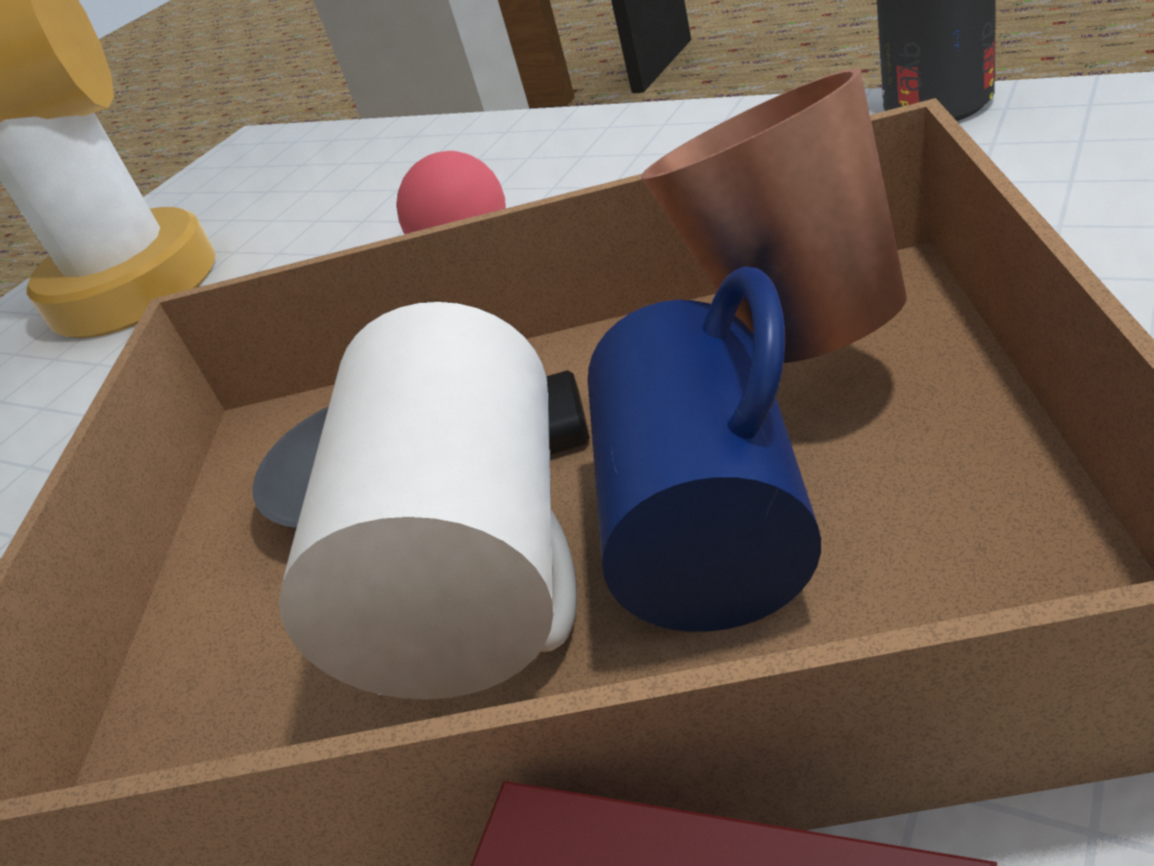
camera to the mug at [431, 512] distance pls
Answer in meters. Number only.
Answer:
0.269
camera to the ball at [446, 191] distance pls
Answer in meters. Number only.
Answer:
0.574
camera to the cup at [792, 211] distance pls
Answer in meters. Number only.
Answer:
0.353
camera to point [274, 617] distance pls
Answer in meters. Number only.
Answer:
0.411
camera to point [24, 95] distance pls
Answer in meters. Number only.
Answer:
0.589
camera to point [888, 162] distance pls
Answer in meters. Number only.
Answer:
0.473
